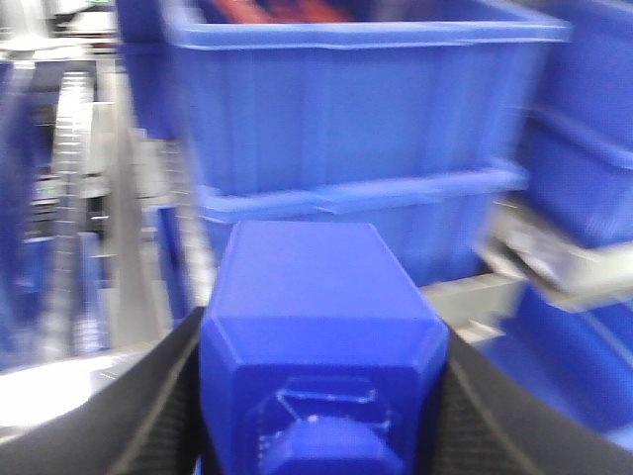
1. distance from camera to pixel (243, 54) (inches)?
15.7
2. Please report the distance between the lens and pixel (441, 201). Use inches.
21.5
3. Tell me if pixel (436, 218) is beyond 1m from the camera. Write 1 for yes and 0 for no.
0
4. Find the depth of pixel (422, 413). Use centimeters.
8.8
